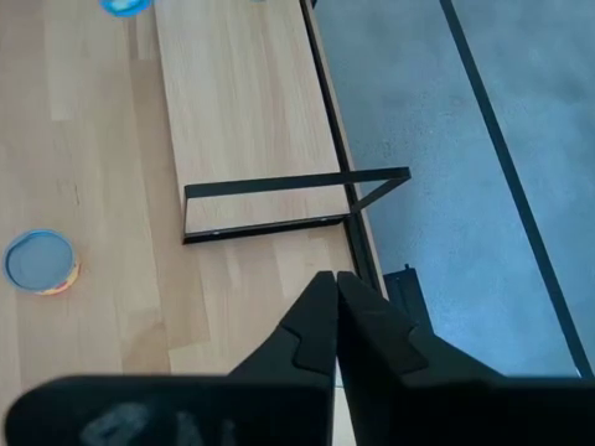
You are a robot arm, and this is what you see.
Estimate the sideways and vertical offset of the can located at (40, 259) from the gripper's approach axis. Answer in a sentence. Move the gripper 262 mm to the left and 123 mm down.
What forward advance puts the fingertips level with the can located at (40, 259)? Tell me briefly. The can located at (40, 259): 266 mm.
